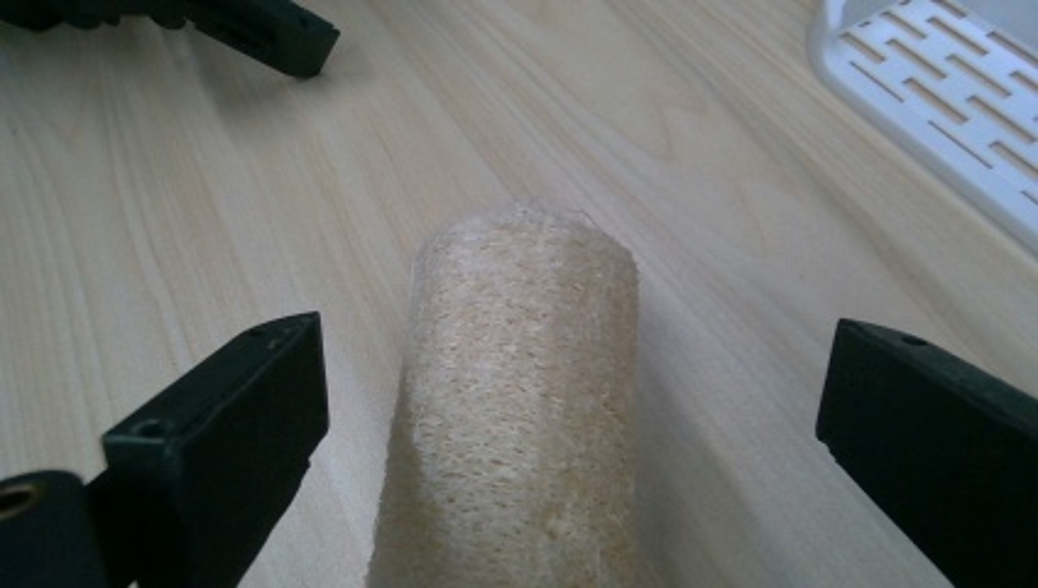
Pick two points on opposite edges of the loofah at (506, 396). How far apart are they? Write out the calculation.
Actual size: about 4.3 cm
Opposite edges: (400, 396), (630, 396)
Size in the image = 630 - 400 = 230 px
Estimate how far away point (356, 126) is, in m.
0.19
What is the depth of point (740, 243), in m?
0.15
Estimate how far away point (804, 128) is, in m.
0.17
